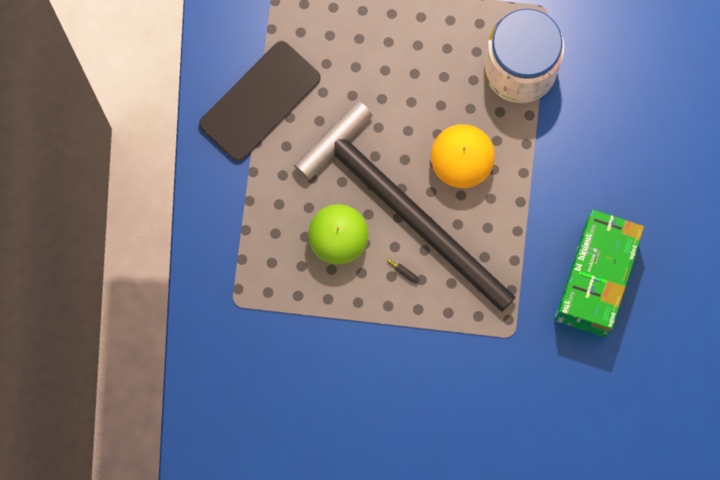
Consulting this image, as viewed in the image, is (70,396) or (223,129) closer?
(223,129)

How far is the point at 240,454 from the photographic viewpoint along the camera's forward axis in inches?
96.90

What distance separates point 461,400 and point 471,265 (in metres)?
0.161

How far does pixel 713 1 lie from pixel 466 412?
23.30 inches

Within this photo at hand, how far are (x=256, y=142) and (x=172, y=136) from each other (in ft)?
2.907

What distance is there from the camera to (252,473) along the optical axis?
2457 millimetres

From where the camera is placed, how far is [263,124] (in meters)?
2.526

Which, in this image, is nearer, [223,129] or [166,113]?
[223,129]

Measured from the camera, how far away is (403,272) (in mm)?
2491

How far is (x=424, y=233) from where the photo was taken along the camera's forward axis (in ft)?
8.157

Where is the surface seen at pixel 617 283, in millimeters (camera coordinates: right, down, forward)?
(299, 51, 2427)

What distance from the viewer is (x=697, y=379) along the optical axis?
2478 millimetres

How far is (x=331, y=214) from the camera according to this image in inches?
96.50

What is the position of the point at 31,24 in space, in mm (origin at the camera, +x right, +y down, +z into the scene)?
(-406, -267, 2584)

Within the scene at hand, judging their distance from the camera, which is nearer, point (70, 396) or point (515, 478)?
point (515, 478)

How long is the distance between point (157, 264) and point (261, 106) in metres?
0.866

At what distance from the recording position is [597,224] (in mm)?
2440
